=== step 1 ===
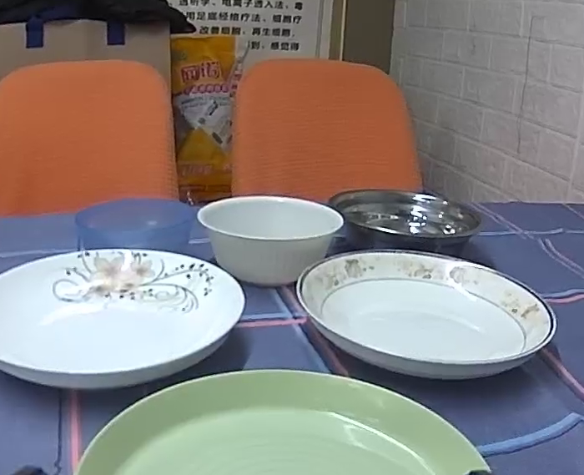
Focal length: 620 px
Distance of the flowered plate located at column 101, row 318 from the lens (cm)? Roughly 41.2 centimeters
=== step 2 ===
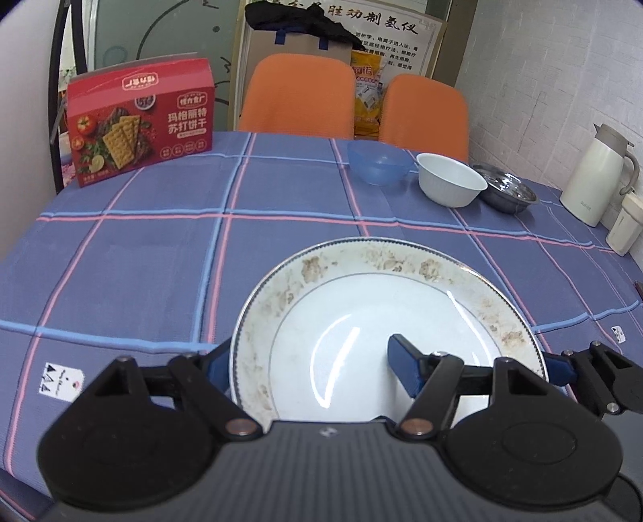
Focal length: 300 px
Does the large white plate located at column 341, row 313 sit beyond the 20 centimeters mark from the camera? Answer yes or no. No
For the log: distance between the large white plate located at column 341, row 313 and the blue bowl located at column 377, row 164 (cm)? Roughly 27.5 centimeters
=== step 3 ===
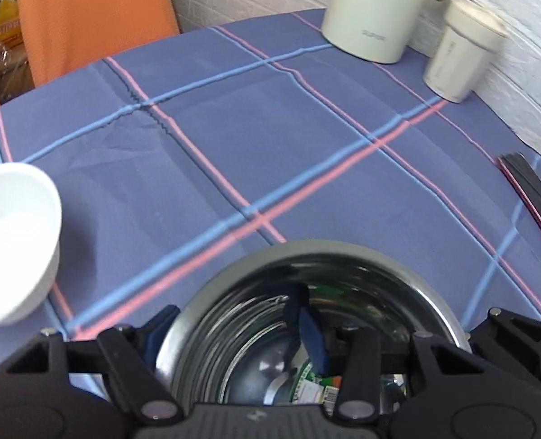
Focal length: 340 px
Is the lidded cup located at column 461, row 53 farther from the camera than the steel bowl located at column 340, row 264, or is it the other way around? The lidded cup
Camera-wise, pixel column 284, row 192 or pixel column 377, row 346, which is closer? Pixel column 377, row 346
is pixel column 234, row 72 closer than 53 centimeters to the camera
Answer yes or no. Yes
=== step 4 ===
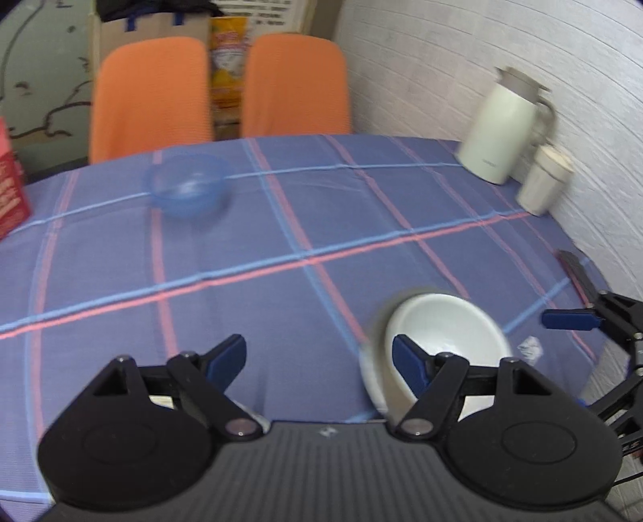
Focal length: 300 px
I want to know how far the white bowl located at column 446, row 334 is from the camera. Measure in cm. Roughly 25.2 centimeters
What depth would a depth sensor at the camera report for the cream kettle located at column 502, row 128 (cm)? Roughly 49.3 centimeters
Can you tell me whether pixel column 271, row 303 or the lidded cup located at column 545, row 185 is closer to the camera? Pixel column 271, row 303
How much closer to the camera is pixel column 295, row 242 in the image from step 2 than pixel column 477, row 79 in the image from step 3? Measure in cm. 8.7 centimeters
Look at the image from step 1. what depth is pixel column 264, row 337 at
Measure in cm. Roughly 40.7 centimeters
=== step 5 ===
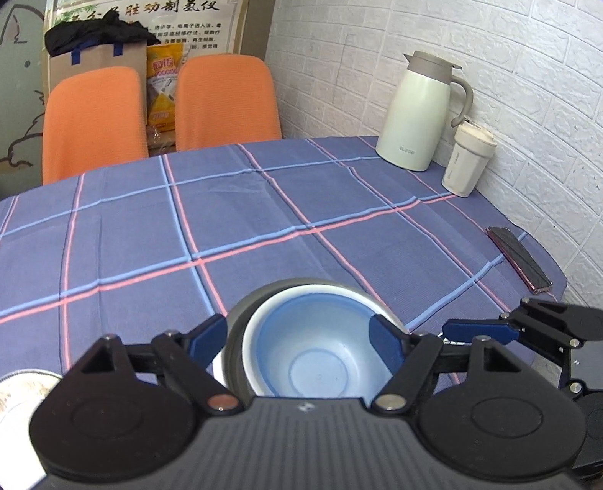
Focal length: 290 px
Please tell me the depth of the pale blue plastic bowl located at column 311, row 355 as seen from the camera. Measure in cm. Roughly 22.4 centimeters
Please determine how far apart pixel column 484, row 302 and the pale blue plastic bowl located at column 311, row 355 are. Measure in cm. Roughly 24.1 centimeters
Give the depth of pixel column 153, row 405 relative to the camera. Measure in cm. Roughly 5.2 centimeters
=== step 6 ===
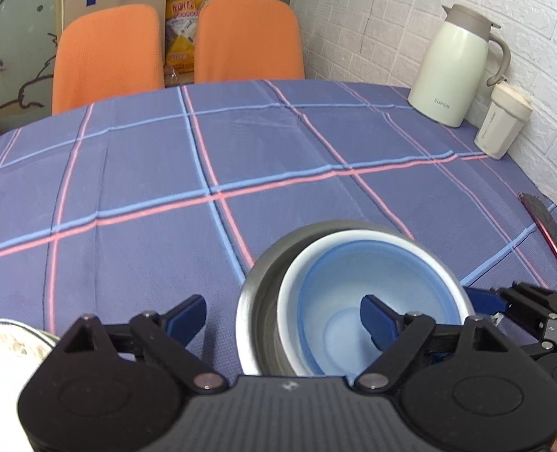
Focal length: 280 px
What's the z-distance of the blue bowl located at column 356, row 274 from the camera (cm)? Roughly 16.2 centimeters
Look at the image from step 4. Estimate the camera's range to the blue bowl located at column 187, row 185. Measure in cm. Roughly 35.5 centimeters
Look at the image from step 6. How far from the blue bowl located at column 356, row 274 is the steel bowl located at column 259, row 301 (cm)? Roughly 6.1 centimeters
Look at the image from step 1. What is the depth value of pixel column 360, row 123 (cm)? Roughly 118.9 centimeters
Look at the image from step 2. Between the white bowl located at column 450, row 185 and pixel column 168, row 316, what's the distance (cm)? Roughly 36.2 centimeters
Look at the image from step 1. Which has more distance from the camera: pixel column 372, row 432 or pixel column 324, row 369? Pixel column 324, row 369
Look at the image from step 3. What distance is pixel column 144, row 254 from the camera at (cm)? Roughly 21.1 centimeters
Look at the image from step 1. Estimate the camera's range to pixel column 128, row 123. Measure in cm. Roughly 103.4 centimeters
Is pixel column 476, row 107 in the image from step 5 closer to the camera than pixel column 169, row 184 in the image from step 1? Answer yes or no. Yes
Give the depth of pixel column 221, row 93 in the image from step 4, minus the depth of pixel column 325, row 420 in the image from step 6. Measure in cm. 95.0 centimeters
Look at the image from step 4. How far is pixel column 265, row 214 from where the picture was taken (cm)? Roughly 34.8 centimeters
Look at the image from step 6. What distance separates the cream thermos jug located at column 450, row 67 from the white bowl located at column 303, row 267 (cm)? Roughly 51.5 centimeters
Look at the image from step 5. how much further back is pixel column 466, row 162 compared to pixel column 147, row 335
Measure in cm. Roughly 26.6 centimeters
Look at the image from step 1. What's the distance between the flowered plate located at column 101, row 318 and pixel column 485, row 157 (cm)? Roughly 98.7 centimeters
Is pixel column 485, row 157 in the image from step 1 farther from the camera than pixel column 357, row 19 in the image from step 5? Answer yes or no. Yes
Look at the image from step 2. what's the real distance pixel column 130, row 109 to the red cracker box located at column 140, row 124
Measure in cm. Roughly 2.9 centimeters
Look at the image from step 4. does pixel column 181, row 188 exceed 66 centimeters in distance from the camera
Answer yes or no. No
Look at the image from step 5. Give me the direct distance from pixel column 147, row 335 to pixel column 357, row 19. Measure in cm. Roughly 96.5 centimeters
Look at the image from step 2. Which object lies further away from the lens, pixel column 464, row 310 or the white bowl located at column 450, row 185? The white bowl located at column 450, row 185
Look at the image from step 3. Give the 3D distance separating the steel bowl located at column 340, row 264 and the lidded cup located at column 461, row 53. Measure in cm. Roughly 39.0 centimeters
